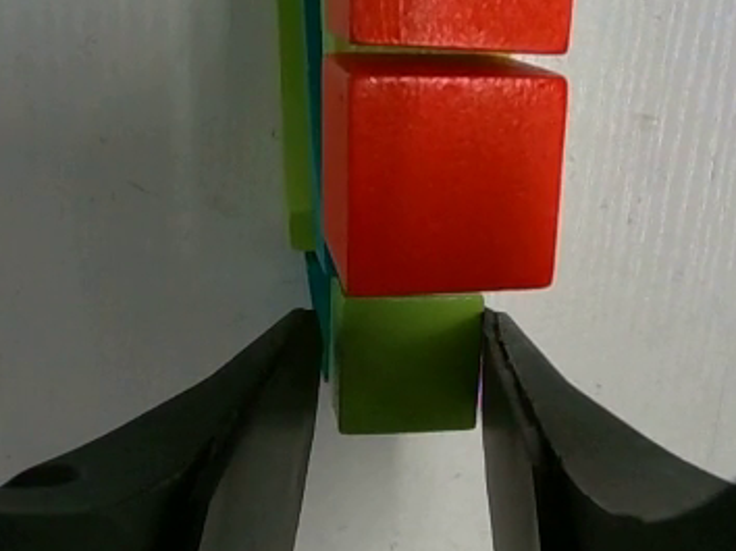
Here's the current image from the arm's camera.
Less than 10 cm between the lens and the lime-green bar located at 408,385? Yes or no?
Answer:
No
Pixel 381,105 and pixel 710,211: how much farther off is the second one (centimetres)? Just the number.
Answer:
10.9
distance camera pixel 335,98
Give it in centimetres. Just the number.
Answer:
9.1
